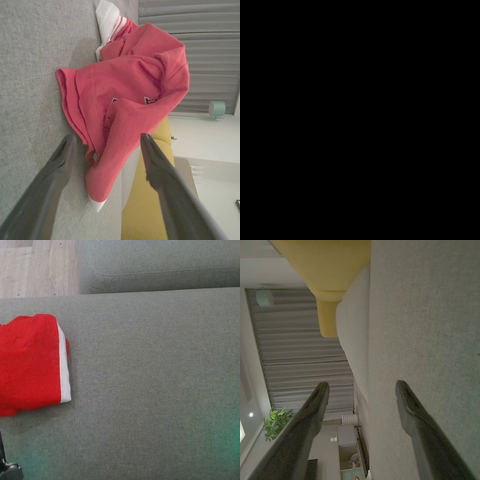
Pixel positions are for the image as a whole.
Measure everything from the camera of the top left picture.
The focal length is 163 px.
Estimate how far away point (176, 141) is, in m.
2.326
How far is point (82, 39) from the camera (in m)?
0.183
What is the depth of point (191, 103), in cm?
350.1
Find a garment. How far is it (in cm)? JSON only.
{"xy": [127, 90], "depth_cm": 15.5}
